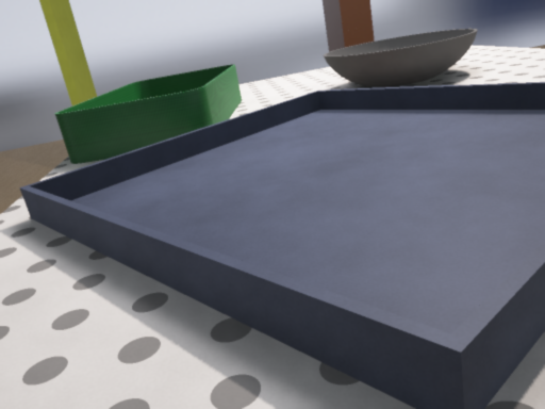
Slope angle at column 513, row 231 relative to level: 0 deg
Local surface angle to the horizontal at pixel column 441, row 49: 65 deg
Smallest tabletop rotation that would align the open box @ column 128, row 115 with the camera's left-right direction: 87 deg
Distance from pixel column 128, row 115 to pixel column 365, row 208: 26 cm
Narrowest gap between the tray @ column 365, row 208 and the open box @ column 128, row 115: 4 cm
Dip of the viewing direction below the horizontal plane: 20 deg
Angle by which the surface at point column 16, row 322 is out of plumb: 90 deg
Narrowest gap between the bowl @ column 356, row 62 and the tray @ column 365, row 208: 6 cm
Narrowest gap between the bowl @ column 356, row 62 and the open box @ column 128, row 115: 10 cm
